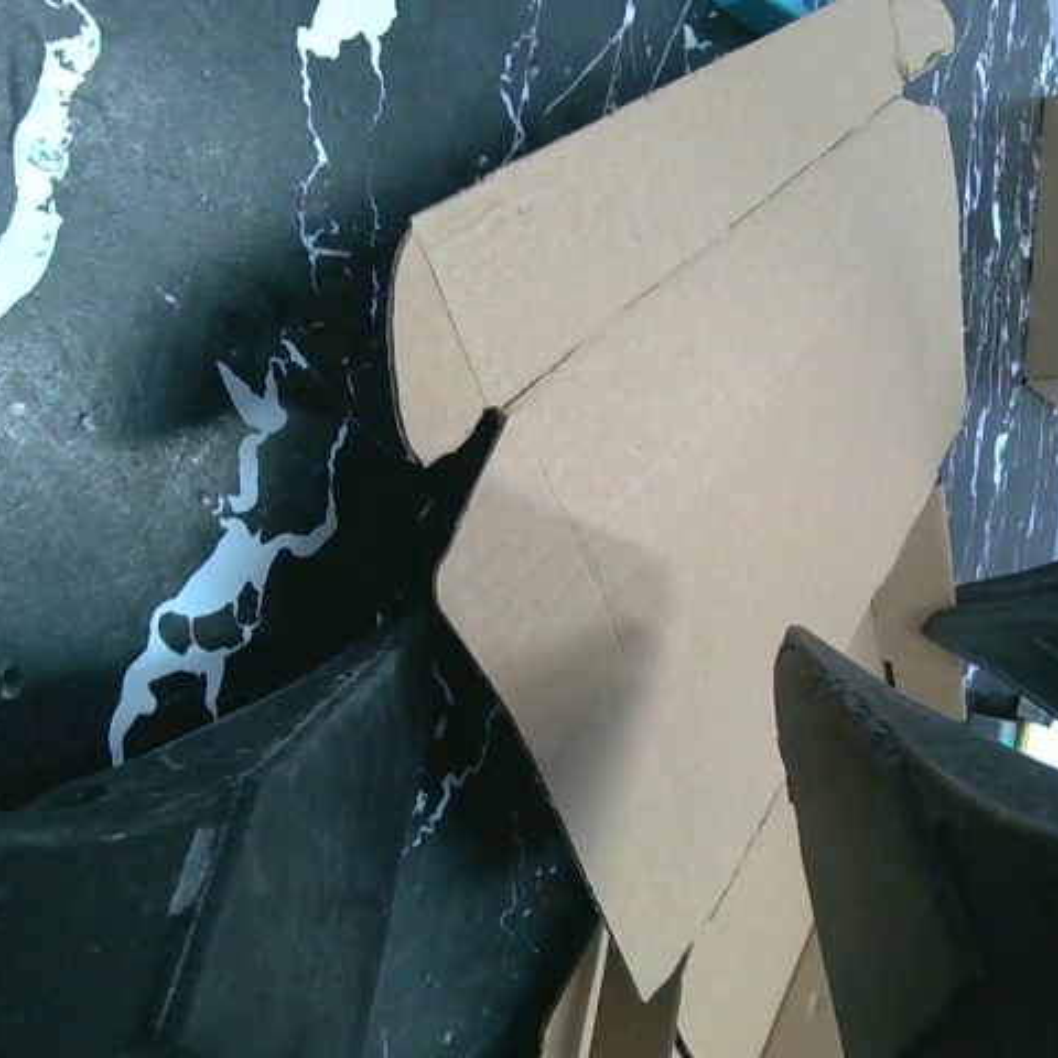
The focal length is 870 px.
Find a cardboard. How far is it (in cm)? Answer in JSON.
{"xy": [699, 296], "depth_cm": 17.1}
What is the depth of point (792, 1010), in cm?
31.1
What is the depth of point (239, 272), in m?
0.129
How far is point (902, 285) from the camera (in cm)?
26.7
